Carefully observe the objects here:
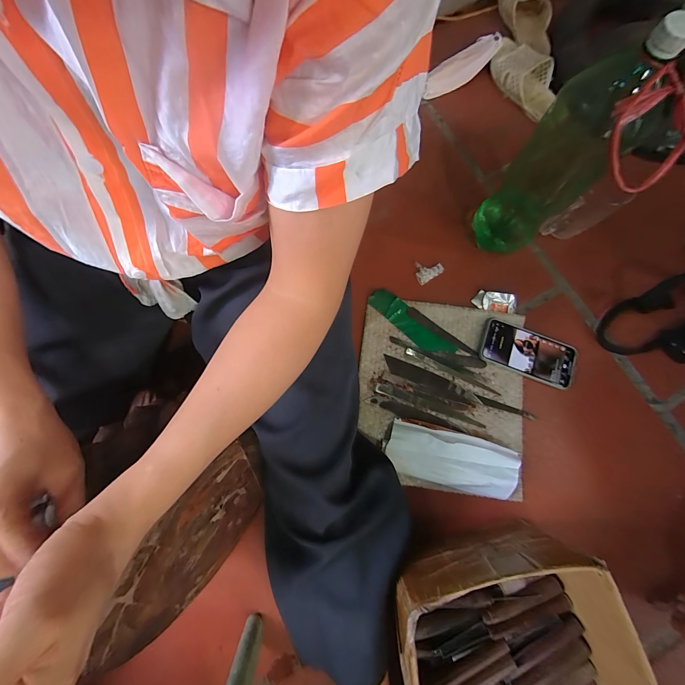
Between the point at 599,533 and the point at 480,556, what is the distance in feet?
0.81

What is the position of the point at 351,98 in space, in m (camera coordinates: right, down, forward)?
(0.004, -0.115, 0.146)

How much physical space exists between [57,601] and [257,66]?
0.26 meters

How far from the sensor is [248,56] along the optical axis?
139 mm

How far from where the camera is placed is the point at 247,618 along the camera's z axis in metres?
0.44

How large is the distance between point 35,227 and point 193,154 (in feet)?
0.49

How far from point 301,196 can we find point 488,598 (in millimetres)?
514

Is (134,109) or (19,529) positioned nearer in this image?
(134,109)

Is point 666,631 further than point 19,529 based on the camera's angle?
Yes

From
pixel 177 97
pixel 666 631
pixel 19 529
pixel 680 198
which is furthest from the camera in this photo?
pixel 680 198

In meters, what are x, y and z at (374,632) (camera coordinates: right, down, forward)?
(0.037, 0.337, 0.358)

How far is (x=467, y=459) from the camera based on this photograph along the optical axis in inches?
18.37

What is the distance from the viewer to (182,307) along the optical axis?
0.35 metres

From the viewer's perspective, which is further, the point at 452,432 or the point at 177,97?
the point at 452,432

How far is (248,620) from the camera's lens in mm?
430

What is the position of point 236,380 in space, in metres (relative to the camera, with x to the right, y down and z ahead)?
(-0.080, 0.029, 0.232)

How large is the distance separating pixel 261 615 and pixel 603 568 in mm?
438

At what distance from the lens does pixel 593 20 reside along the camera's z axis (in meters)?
0.59

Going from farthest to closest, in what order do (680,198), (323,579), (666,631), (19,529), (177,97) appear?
(680,198), (666,631), (323,579), (19,529), (177,97)

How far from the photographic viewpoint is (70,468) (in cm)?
24.9

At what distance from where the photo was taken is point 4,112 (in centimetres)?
17.7

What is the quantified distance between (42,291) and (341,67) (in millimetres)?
356

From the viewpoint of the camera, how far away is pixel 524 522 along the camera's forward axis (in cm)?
45.8
